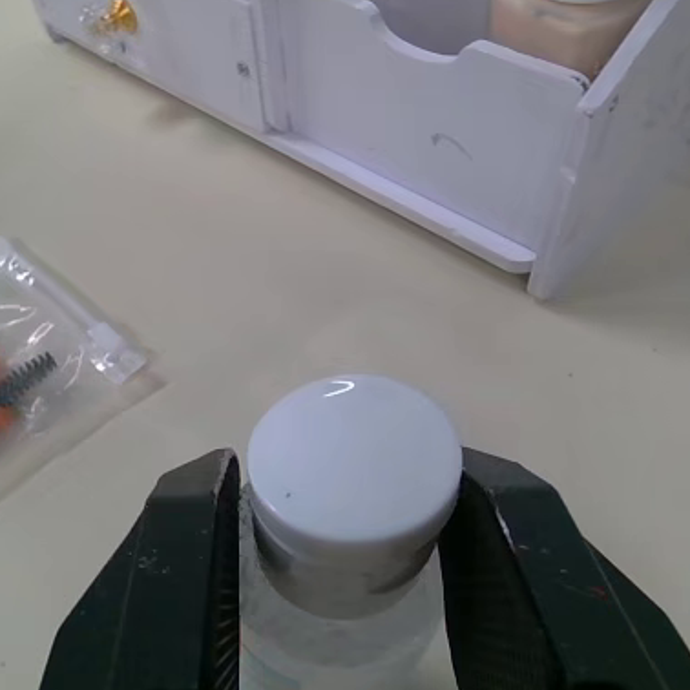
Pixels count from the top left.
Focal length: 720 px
Q: Teleop here, how wide is the white cap at column 355, row 457 so I can set the jaws?
A) 2.3 centimeters
B) 3.9 centimeters
C) 6.9 centimeters
A: A)
Q: Camera distance of the white cap at column 355, row 457?
A) 8.3 centimeters
B) 17.9 centimeters
A: A)
Q: How far are the gold knob at column 119, row 17 and the white cap at column 355, row 457 from each other?
A) 18.0 centimeters
B) 7.8 centimeters
C) 11.9 centimeters
D) 27.2 centimeters
A: D)
